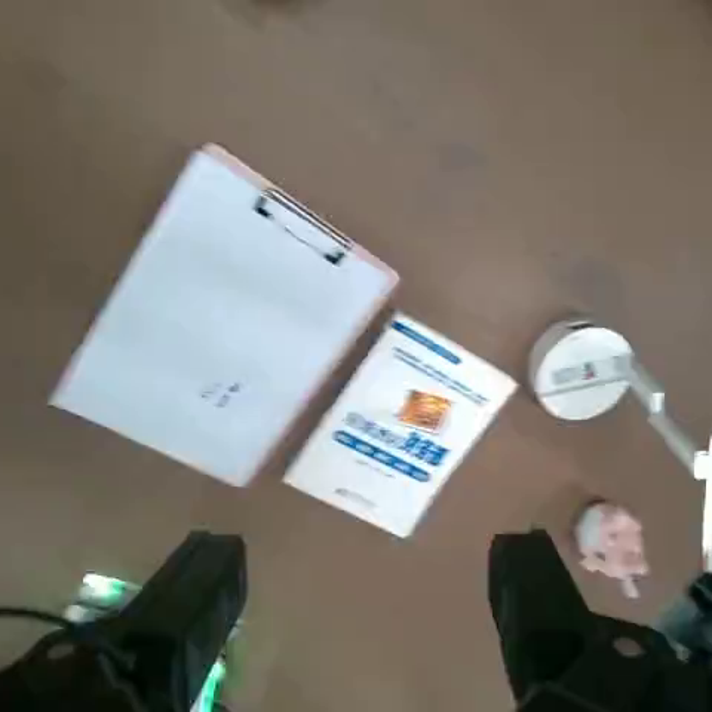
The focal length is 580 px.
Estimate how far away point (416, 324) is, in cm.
61.1
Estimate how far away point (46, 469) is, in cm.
60.9
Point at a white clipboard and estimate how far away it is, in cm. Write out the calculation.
Location: (244, 297)
Edge pixels: (126, 270), (320, 384)
Size in pixels = √((320 - 126)² + (384 - 270)²) = 225 px
Real size ≈ 22.1 cm
Distance = focal length · real size / size in pixels = 580 · 22.1 / 225 = 57.0 cm
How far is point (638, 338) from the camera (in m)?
0.69
